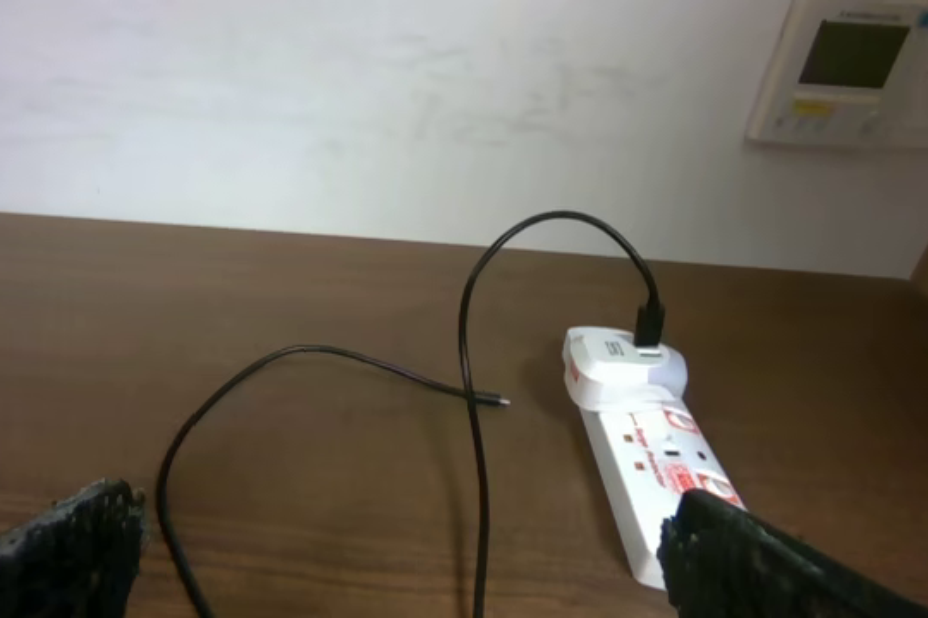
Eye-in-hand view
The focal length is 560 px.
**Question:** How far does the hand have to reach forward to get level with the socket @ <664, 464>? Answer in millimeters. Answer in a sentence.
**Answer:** The remaining forward travel before the fingers are even with the socket @ <664, 464> is 175 millimeters.

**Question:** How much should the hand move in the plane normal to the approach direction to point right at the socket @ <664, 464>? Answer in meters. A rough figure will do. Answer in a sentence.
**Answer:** The in-plane displacement from the gripper axis to the socket @ <664, 464> amounts to 0.14 meters right and 0.14 meters down.

